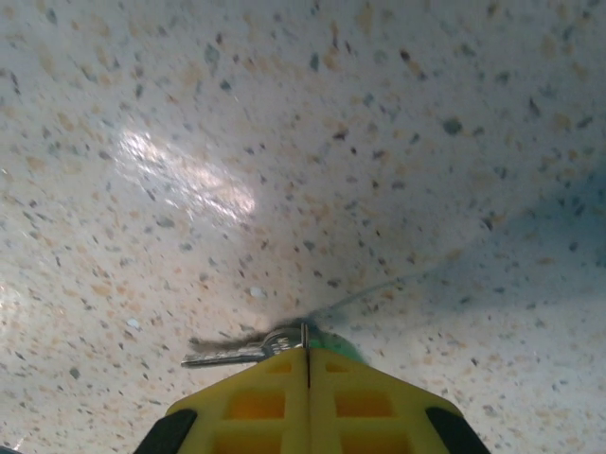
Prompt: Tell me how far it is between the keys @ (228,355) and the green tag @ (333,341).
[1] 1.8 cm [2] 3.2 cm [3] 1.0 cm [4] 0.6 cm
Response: 2

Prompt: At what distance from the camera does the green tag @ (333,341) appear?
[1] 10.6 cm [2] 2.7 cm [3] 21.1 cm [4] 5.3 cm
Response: 1

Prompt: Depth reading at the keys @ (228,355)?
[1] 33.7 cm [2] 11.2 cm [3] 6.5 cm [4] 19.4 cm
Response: 2

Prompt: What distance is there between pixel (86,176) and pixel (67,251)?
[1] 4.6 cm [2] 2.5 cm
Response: 2

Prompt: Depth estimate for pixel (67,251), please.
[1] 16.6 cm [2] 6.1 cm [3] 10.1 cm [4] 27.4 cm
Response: 3

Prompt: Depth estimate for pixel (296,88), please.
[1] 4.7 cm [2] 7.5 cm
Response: 2

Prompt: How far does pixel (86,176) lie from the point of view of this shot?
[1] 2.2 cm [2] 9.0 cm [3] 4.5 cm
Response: 2

